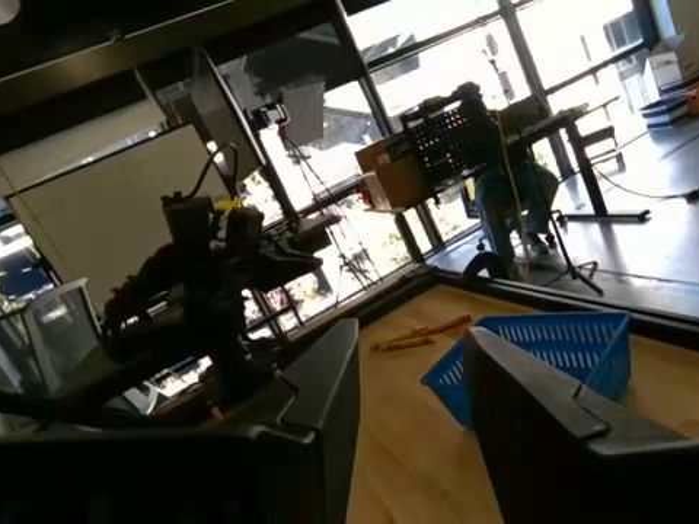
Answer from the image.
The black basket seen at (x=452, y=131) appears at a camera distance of 2.6 meters.
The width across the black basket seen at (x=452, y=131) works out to 0.5 meters.
